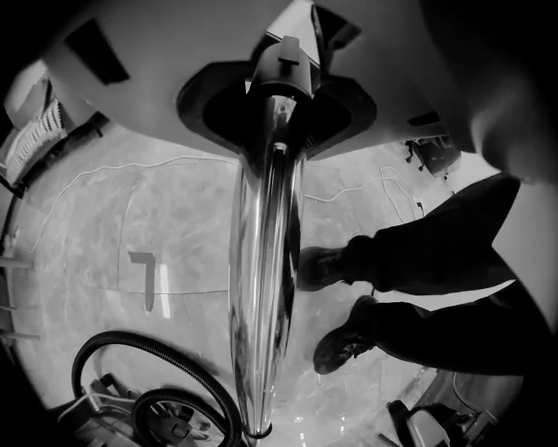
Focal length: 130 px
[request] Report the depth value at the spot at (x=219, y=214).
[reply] About 0.352 metres
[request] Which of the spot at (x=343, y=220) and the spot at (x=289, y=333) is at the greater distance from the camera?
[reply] The spot at (x=343, y=220)
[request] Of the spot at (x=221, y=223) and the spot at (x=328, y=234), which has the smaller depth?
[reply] The spot at (x=221, y=223)
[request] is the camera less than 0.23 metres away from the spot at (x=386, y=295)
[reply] No
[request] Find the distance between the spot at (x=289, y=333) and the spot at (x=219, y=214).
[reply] About 0.373 metres
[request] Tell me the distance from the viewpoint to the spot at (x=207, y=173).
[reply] About 0.386 metres
